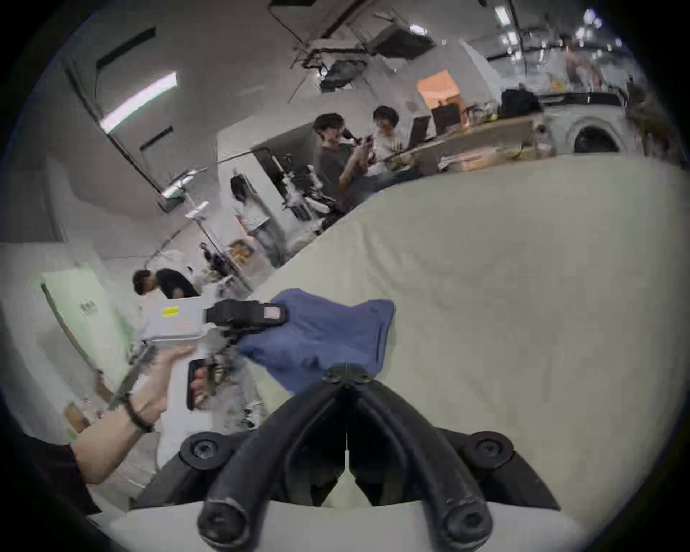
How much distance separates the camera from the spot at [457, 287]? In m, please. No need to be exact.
0.27
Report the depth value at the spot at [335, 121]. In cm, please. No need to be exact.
131
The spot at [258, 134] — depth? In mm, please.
3454
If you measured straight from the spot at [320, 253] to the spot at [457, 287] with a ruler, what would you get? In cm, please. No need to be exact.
61
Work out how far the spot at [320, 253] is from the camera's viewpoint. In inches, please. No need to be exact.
32
